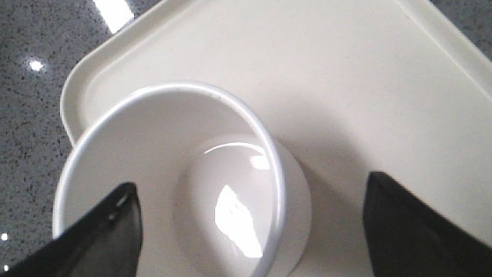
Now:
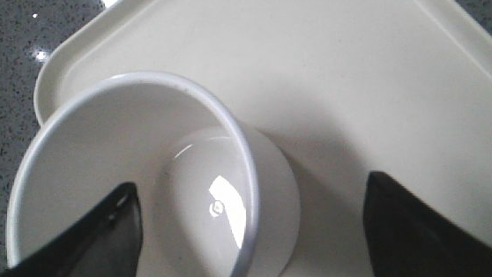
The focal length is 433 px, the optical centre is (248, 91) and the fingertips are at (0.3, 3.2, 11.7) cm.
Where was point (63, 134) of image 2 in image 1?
[102, 137]
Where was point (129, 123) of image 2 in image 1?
[159, 128]
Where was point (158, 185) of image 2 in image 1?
[178, 187]
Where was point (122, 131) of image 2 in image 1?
[151, 136]
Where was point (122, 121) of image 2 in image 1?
[153, 126]
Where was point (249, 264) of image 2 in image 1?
[272, 260]
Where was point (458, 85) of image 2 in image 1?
[456, 99]
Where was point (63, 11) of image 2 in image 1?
[86, 25]
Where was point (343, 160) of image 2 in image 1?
[351, 166]
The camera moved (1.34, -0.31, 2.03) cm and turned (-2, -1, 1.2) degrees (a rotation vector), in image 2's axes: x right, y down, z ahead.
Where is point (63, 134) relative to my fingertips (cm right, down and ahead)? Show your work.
In image 1: (102, 137)
Lens distortion: small
Corrected for the turn = (102, 137) rotated by (2, 1, -1.2) degrees = (112, 124)
Disparity in x = 112 - 63 = 49 px
Pixels from centre = 112 - 248 = -136 px
Depth = (focal length * move right - pixels from centre * move ahead) / disparity = (433 * 1.34 - (-136) * 2.03) / 49 = (580.22 - (-276.08)) / 49 = 856.3 / 49 = 17.5 cm
Right of the camera = (x - centre x) * depth / focal length = (63 - 248) * 17.5 / 433 = -7.5 cm
Down from the camera = (y - centre y) * depth / focal length = (134 - 91) * 17.5 / 433 = 1.7 cm
Offset = (right, down, depth) - fingertips = (-7.5, 1.7, 17.5) - (0.3, 3.2, 11.7) = (-7.8, -1.5, 5.8) cm
Between the fingers? no
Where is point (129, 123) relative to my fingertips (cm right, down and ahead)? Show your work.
In image 1: (159, 128)
Lens distortion: small
Corrected for the turn = (159, 128) rotated by (2, 1, -1.2) degrees = (168, 114)
Disparity in x = 168 - 129 = 39 px
Pixels from centre = 168 - 248 = -80 px
Depth = (focal length * move right - pixels from centre * move ahead) / disparity = (433 * 1.34 - (-80) * 2.03) / 39 = (580.22 - (-162.4)) / 39 = 742.62 / 39 = 19.0 cm
Right of the camera = (x - centre x) * depth / focal length = (129 - 248) * 19.0 / 433 = -5.2 cm
Down from the camera = (y - centre y) * depth / focal length = (123 - 91) * 19.0 / 433 = 1.4 cm
Offset = (right, down, depth) - fingertips = (-5.2, 1.4, 19.0) - (0.3, 3.2, 11.7) = (-5.5, -1.8, 7.3) cm
Between the fingers? no
